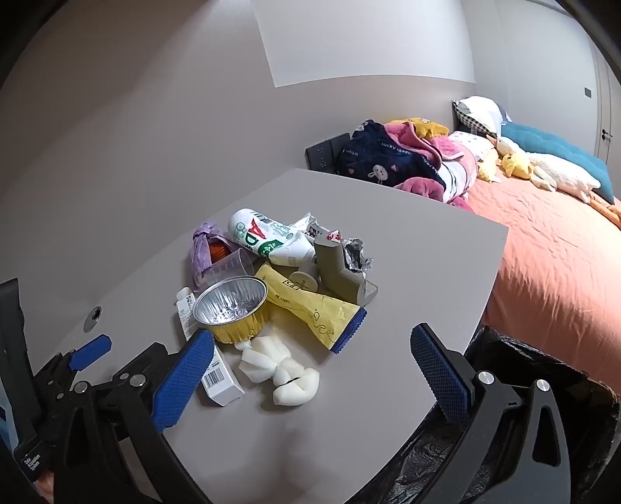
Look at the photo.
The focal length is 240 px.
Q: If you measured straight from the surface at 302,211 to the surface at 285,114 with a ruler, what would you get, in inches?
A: I'd say 11.1 in.
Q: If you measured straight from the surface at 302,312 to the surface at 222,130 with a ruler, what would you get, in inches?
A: I'd say 16.1 in.
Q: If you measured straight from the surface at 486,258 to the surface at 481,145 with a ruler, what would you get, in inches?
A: I'd say 51.0 in.
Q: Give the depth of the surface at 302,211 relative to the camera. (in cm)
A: Its depth is about 40.5 cm.
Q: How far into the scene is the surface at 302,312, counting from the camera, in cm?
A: It's 22.1 cm away.
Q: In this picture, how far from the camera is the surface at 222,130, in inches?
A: Approximately 16.1 in.
